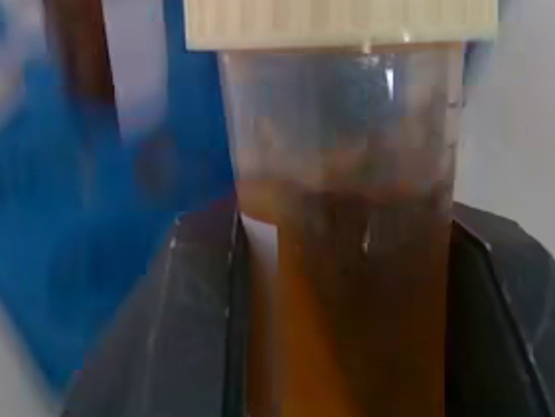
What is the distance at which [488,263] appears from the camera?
0.257ft

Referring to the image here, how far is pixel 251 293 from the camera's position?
8.3 cm

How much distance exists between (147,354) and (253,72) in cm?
3.0

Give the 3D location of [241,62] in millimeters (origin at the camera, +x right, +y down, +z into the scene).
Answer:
(-4, -15, 78)

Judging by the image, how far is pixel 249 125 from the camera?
8.0 centimetres

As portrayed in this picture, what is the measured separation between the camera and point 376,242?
0.077 meters

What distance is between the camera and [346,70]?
7.4cm

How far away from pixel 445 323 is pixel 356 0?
0.118 ft

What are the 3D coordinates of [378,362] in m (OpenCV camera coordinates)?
(0.010, 0.016, 0.080)

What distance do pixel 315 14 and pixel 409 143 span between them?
0.051 feet

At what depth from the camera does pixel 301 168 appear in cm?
7.7

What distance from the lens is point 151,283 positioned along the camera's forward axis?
0.249 ft

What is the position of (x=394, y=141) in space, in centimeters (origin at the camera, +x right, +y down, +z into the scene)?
(1.1, -0.7, 7.6)

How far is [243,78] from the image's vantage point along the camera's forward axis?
7.9cm

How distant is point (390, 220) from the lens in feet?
0.253
